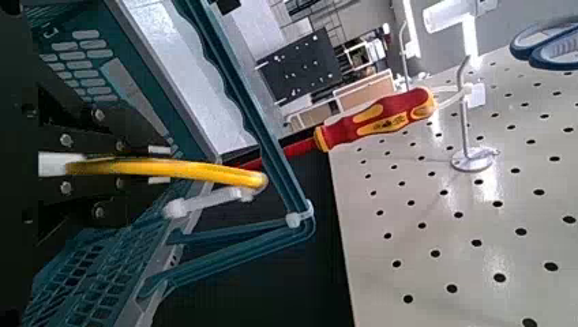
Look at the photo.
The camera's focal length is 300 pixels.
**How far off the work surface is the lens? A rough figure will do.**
It's 20 cm up.

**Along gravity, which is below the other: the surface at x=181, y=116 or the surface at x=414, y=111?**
The surface at x=414, y=111 is lower.

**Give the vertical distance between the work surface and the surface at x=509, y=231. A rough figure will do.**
It's 0 cm up.

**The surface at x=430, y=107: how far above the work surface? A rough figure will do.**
Its height is 8 cm.

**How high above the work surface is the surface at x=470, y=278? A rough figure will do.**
It's 0 cm up.

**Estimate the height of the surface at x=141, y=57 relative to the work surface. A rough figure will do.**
Its height is 21 cm.

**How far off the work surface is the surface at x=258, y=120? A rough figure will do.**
Its height is 15 cm.

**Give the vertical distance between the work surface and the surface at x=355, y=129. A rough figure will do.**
Its height is 8 cm.

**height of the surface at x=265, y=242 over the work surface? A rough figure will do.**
Its height is 8 cm.

